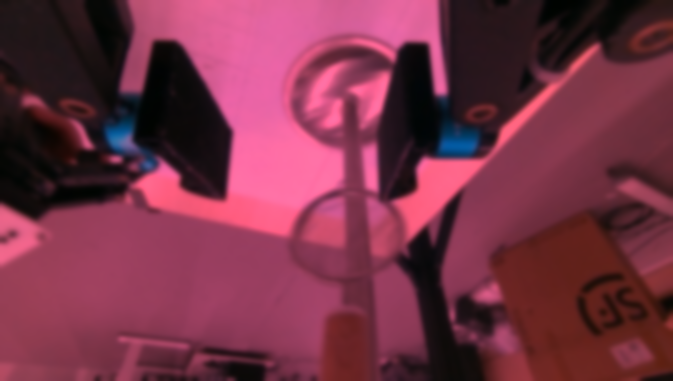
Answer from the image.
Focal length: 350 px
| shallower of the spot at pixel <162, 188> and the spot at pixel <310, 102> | spot at pixel <310, 102> |
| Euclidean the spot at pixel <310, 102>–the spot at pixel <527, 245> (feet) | 5 |
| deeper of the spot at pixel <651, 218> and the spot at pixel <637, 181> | spot at pixel <651, 218> |
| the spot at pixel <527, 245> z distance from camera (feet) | 5 |
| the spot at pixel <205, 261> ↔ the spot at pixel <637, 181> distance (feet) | 6 |
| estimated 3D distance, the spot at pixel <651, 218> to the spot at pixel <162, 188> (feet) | 7 |
